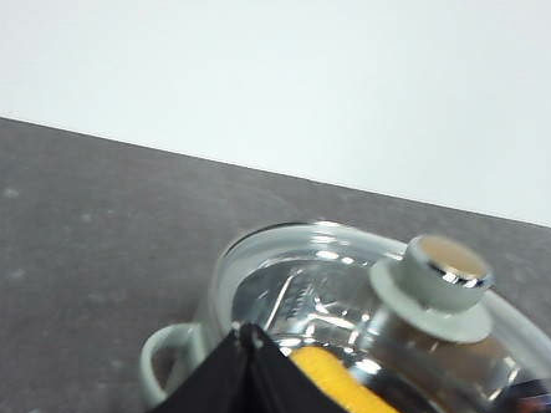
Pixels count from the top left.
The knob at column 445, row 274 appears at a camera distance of 28.9 centimeters.
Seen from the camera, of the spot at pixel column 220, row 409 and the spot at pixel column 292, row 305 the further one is the spot at pixel column 292, row 305.
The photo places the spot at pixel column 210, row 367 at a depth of 10.4 centimeters.
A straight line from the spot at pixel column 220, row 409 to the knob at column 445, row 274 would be 22.1 centimeters long.
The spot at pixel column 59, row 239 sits 53.9 centimeters from the camera.
